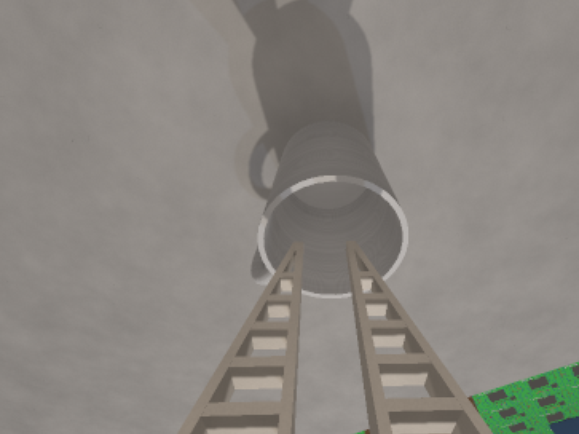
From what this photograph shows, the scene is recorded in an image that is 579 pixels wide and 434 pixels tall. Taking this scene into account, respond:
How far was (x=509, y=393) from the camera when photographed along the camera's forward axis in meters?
1.417

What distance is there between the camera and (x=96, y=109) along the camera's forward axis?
232 mm

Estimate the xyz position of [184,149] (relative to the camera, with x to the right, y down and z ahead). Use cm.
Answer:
(-7.8, -5.2, 24.0)

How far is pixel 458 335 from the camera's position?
0.324m

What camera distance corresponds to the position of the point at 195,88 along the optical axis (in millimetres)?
216

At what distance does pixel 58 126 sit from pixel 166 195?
3.37 inches

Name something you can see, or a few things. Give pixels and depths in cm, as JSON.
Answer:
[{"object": "mug", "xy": [329, 211], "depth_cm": 24.6}]

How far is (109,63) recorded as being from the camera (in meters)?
0.214

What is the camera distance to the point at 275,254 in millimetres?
167

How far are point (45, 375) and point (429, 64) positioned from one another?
558 millimetres

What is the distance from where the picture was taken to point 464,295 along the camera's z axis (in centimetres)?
29.1

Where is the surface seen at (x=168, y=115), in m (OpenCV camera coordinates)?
(-0.085, -0.074, 0.228)

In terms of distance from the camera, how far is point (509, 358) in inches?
13.30
